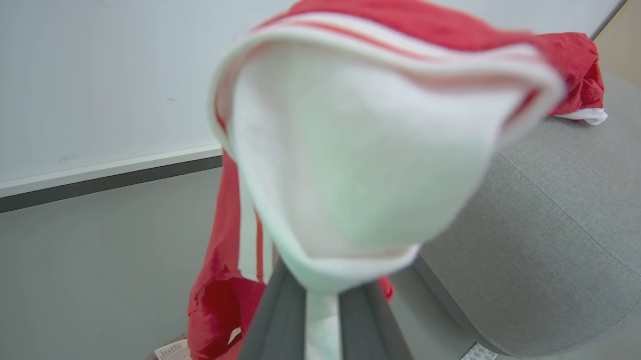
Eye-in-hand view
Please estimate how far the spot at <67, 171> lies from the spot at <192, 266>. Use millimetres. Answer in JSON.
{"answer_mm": 309}
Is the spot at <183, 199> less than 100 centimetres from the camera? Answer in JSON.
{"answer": true}
